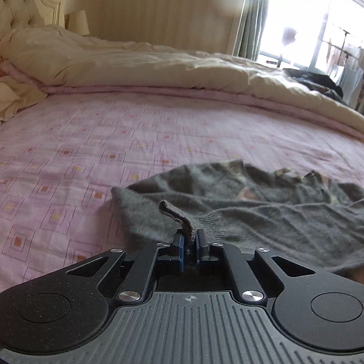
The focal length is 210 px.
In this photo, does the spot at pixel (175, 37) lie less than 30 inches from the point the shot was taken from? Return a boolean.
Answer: False
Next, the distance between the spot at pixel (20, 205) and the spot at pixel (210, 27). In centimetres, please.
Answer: 209.9 centimetres.
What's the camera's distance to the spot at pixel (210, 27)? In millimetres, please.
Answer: 1584 millimetres.
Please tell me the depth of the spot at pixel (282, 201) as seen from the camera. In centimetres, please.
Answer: 26.0 centimetres.
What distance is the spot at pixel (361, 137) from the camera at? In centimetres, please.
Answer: 66.0 centimetres.
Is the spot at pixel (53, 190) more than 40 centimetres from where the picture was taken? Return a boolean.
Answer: False
